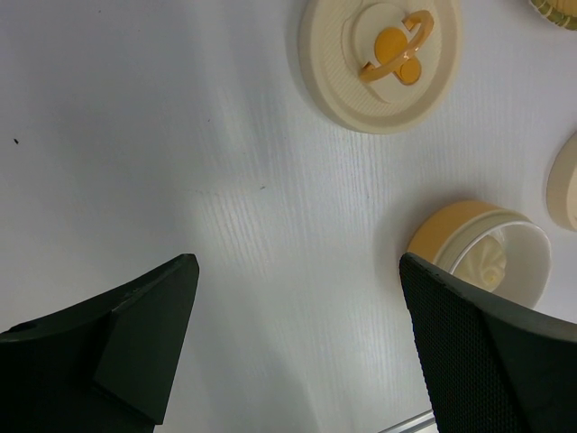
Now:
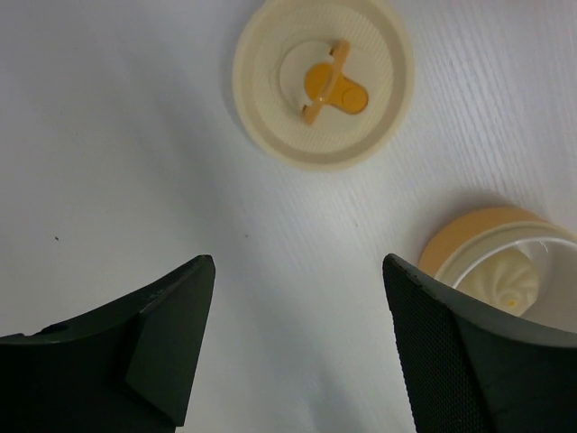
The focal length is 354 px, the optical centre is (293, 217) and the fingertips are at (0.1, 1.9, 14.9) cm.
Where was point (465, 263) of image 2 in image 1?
[460, 248]
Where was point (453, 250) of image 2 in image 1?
[447, 235]
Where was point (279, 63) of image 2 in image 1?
[356, 14]
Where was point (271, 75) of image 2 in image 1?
[345, 23]
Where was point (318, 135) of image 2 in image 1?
[368, 96]
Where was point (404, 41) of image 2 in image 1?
[459, 32]
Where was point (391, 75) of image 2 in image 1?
[438, 59]
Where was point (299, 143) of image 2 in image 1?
[349, 99]
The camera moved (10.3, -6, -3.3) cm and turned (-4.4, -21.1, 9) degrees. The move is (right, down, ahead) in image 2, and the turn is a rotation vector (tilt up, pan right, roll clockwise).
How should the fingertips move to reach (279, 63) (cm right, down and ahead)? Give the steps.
Same point in image 1: (356, 14)
Lens distortion: small
Without the rotation = (356, 14) rotated by (4.4, 21.1, -9) degrees = (470, -75)
Disparity in x = 470 - 279 = 191 px
Pixels from centre = 470 - 293 = 177 px
Depth = (focal length * move right - pixels from centre * move ahead) / disparity = (354 * 10.3 - 177 * (-3.3)) / 191 = (3646.2 - (-584.1)) / 191 = 4230.3 / 191 = 22.1 cm
Right of the camera = (x - centre x) * depth / focal length = (279 - 293) * 22.1 / 354 = -0.9 cm
Down from the camera = (y - centre y) * depth / focal length = (63 - 217) * 22.1 / 354 = -9.6 cm
Offset = (right, down, depth) - fingertips = (-0.9, -9.6, 22.1) - (0.1, 1.9, 14.9) = (-1.0, -11.5, 7.2) cm
Between the fingers? no
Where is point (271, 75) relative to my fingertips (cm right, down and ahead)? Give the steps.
Same point in image 1: (345, 23)
Lens distortion: small
Without the rotation = (345, 23) rotated by (4.4, 21.1, -9) degrees = (458, -59)
Disparity in x = 458 - 271 = 187 px
Pixels from centre = 458 - 293 = 165 px
Depth = (focal length * move right - pixels from centre * move ahead) / disparity = (354 * 10.3 - 165 * (-3.3)) / 187 = (3646.2 - (-544.5)) / 187 = 4190.7 / 187 = 22.4 cm
Right of the camera = (x - centre x) * depth / focal length = (271 - 293) * 22.4 / 354 = -1.4 cm
Down from the camera = (y - centre y) * depth / focal length = (75 - 217) * 22.4 / 354 = -9.0 cm
Offset = (right, down, depth) - fingertips = (-1.4, -9.0, 22.4) - (0.1, 1.9, 14.9) = (-1.5, -10.9, 7.5) cm
Between the fingers? no
